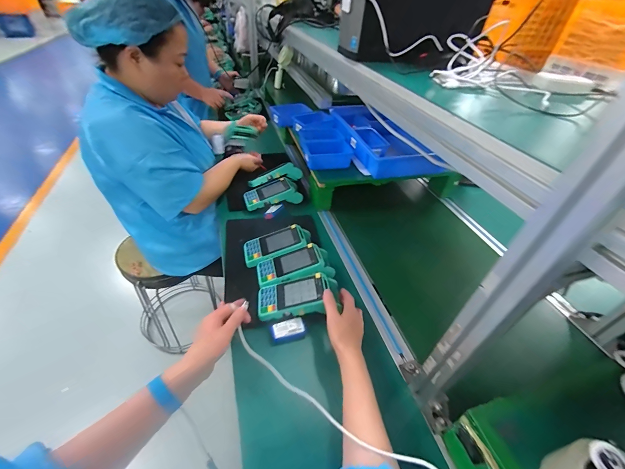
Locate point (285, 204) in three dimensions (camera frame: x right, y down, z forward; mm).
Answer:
(-82, -91, 864)

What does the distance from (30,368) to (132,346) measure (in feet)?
1.34

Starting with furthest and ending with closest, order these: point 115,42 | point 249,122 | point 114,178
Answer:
1. point 249,122
2. point 114,178
3. point 115,42

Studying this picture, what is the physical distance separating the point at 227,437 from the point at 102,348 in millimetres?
1263

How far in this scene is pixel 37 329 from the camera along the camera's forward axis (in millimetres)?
1376

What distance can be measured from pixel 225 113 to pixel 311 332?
1.21 meters

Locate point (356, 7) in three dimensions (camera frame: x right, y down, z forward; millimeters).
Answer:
(83, -428, 537)

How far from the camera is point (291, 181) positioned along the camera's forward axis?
0.92 meters

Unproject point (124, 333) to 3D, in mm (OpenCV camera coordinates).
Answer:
(-1019, 539, 1542)

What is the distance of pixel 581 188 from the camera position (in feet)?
0.72

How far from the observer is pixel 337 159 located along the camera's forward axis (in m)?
0.87

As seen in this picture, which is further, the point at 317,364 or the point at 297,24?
the point at 297,24

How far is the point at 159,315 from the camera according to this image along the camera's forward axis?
1.35 metres

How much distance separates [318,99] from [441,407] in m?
0.99

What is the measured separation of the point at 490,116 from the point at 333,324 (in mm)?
456

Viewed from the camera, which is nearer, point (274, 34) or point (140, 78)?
point (140, 78)

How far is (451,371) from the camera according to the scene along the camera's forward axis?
15.85 inches

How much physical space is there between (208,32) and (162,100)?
6.326 feet

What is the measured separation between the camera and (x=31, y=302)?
4.474 feet

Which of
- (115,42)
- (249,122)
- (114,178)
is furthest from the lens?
(249,122)

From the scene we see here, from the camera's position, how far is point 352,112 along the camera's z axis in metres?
1.08

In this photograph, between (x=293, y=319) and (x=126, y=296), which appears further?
(x=126, y=296)

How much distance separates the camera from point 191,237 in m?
0.88
